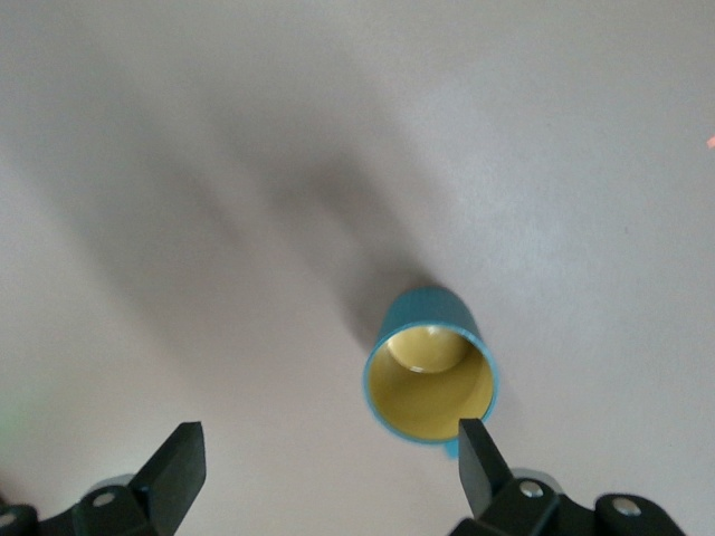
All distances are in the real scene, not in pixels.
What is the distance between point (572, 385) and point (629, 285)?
0.288 ft

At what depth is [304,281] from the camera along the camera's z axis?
1.152ft

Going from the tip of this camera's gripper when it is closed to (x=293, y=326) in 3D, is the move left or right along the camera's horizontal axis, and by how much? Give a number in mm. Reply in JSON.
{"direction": "left", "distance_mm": 45}

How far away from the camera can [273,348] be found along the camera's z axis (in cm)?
36.9

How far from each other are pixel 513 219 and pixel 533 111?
7.6 centimetres

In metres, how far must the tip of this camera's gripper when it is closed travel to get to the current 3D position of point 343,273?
0.19

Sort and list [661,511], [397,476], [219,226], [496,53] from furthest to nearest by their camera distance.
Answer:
[397,476]
[219,226]
[496,53]
[661,511]

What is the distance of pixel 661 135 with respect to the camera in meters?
0.29

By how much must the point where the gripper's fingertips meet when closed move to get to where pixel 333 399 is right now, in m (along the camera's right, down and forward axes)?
(-0.012, 0.051, 0.206)

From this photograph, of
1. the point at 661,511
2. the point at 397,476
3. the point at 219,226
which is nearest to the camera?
the point at 661,511

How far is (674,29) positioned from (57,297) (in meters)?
0.52

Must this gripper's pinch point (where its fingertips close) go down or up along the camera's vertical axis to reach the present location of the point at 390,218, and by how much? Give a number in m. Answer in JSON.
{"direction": "up", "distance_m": 0.099}

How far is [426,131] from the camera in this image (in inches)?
12.28

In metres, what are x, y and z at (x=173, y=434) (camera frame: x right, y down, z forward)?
(-0.059, 0.052, 0.136)

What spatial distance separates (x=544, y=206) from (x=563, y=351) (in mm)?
113

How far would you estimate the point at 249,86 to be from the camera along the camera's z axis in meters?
0.33

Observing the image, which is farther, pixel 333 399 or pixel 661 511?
pixel 333 399

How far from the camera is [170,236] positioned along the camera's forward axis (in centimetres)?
36.1

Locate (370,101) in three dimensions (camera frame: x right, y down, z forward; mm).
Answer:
(7, -123, 314)

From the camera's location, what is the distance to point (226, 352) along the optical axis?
376mm

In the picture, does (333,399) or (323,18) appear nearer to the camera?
(323,18)

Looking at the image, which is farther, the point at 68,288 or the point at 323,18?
the point at 68,288

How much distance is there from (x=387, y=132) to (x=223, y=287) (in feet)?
0.60

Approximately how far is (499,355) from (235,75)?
296 mm

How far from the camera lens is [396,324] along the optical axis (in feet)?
0.87

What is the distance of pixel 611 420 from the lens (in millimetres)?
335

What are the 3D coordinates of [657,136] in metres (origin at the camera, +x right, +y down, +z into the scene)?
(0.201, -0.090, 0.289)
